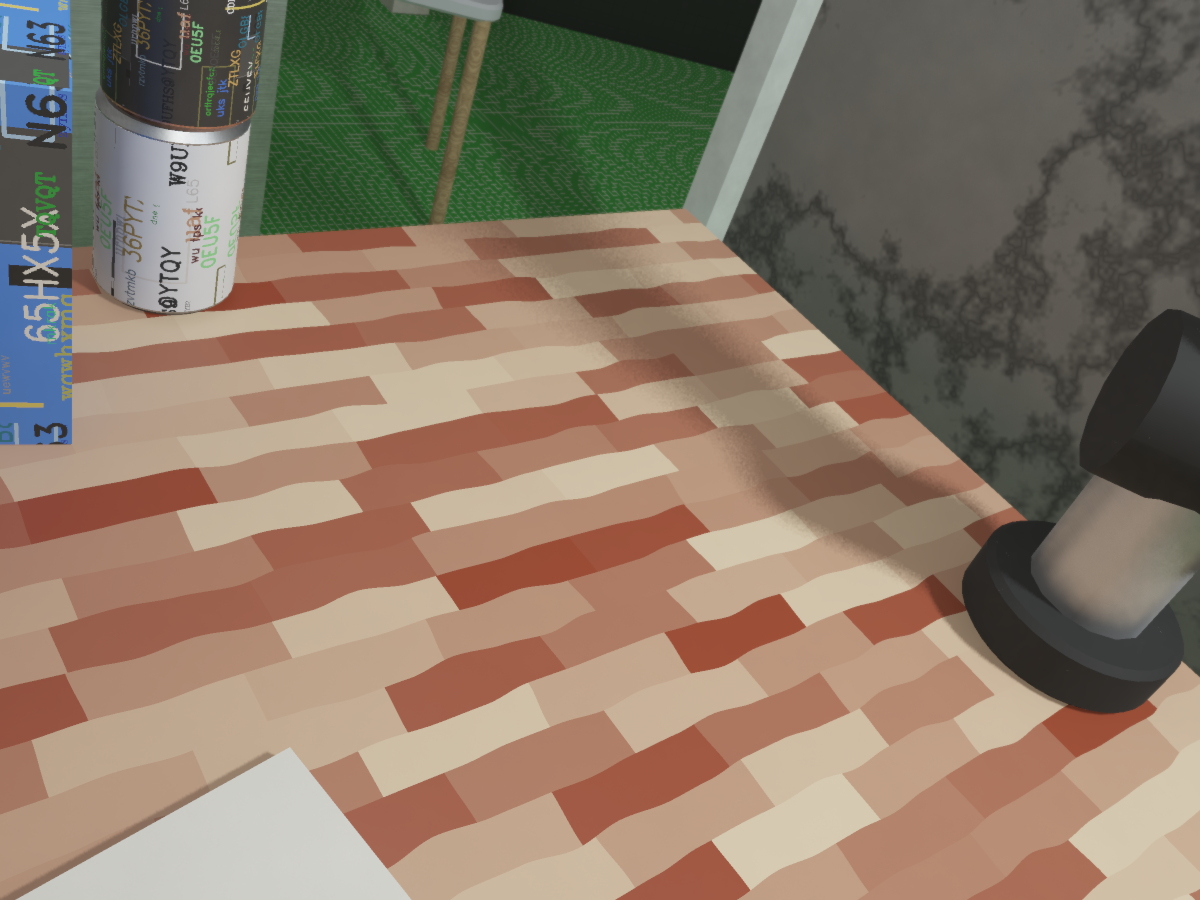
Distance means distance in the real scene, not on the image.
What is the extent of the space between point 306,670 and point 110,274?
26.5 cm

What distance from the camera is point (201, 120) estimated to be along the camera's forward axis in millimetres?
536

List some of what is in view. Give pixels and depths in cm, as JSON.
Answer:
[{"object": "can", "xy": [165, 211], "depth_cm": 56.0}]

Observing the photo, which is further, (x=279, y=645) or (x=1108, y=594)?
(x=1108, y=594)

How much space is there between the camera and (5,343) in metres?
0.467

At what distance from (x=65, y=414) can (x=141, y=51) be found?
0.171m

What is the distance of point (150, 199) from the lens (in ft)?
1.822

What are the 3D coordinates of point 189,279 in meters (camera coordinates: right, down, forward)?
(-0.220, -0.091, 0.592)

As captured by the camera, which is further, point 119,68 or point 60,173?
point 119,68

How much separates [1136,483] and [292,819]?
405mm

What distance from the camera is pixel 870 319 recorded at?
0.866 m

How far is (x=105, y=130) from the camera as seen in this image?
0.542 m

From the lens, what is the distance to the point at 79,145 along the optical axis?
157.9 cm

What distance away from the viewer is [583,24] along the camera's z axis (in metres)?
3.250

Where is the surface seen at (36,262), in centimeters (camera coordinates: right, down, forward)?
(-22.8, -7.6, 44.8)

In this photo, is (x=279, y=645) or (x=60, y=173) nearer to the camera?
(x=60, y=173)

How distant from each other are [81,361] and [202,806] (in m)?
0.267

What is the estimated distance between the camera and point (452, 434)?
23.65 inches
